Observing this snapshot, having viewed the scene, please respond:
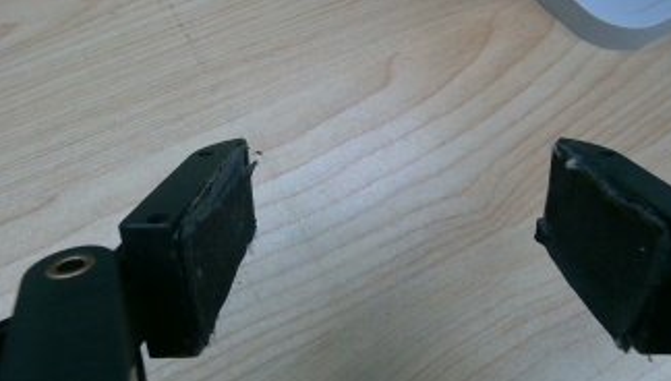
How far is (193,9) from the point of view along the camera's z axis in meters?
0.203

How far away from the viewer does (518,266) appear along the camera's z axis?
0.463ft

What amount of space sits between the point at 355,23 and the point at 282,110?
0.182ft

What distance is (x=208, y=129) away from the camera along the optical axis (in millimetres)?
172

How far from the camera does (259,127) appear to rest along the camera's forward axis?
171mm

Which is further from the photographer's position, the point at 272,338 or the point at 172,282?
the point at 272,338

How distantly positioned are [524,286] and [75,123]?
6.73 inches

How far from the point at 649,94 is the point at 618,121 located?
22mm

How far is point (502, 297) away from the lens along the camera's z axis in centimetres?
13.7

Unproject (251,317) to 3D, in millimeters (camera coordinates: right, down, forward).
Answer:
(-25, 38, 138)

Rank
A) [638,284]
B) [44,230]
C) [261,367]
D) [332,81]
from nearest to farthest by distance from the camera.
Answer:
[638,284]
[261,367]
[44,230]
[332,81]

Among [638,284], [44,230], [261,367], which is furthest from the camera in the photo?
[44,230]

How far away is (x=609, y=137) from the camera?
0.162 metres

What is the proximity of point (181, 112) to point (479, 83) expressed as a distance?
11.8 cm

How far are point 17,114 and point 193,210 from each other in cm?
14.2

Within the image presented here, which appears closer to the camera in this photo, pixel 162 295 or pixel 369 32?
pixel 162 295

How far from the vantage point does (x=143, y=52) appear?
19.2cm

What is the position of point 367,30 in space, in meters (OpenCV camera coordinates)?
(0.014, -0.070, 0.193)

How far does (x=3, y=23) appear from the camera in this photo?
20.3cm

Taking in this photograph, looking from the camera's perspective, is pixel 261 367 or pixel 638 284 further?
pixel 261 367

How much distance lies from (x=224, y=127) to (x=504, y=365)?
0.125 m

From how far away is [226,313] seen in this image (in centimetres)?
13.9

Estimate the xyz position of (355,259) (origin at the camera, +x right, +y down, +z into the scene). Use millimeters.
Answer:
(7, 22, 145)
